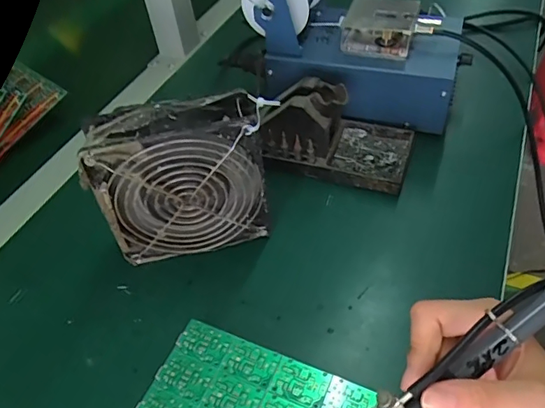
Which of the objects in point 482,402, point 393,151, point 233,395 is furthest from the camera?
point 393,151

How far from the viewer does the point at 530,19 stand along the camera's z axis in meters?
0.617

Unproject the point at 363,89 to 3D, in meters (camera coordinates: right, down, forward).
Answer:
(0.087, -0.109, 0.462)

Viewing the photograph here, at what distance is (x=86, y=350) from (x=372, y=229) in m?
0.242

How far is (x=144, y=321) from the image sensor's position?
35.8 cm

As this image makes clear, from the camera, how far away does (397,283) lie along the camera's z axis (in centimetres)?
37.5

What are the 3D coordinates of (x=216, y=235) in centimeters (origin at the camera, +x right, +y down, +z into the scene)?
(-4.5, 2.5, 38.8)

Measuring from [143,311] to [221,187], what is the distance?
0.110 m

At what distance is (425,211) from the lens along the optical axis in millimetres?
431

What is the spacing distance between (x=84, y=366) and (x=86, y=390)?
0.017 metres

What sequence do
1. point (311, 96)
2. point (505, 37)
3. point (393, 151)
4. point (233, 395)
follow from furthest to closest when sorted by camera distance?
1. point (505, 37)
2. point (393, 151)
3. point (311, 96)
4. point (233, 395)

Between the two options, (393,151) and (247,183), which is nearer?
(247,183)

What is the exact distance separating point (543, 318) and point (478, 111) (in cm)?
32.6

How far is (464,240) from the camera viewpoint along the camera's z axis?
0.420 meters

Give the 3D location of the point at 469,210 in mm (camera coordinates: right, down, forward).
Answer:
(180, 6, 444)

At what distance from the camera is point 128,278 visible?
386mm

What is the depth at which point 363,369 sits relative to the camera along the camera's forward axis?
1.051 feet

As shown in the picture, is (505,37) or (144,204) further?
(505,37)

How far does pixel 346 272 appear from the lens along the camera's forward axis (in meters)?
0.382

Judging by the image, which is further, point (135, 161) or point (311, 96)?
point (311, 96)

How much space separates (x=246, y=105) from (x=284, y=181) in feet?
0.364

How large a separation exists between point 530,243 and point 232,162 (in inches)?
45.71

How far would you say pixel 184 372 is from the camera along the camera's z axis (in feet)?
1.037
